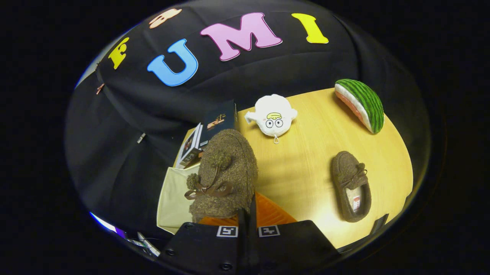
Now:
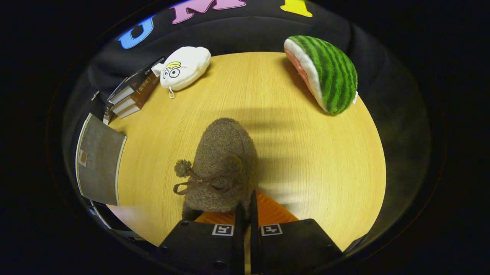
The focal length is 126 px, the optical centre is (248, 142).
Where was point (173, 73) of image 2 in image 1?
[278, 123]
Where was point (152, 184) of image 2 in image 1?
[298, 204]
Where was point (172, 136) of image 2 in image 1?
[304, 168]
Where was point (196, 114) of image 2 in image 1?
[313, 151]
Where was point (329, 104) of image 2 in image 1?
[375, 130]
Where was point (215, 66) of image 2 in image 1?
hidden
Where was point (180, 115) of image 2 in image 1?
[301, 153]
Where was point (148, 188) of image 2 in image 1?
[293, 209]
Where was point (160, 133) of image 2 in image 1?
[290, 168]
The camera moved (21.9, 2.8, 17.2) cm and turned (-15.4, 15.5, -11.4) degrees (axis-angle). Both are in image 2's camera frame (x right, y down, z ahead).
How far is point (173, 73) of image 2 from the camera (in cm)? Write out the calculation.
In image 1: (278, 123)
Lens distortion: too large to triangulate
Depth by eye: about 23.6 cm
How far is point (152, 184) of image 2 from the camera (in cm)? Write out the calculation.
In image 1: (298, 204)
Lens distortion: too large to triangulate
Depth by eye: about 19.3 cm
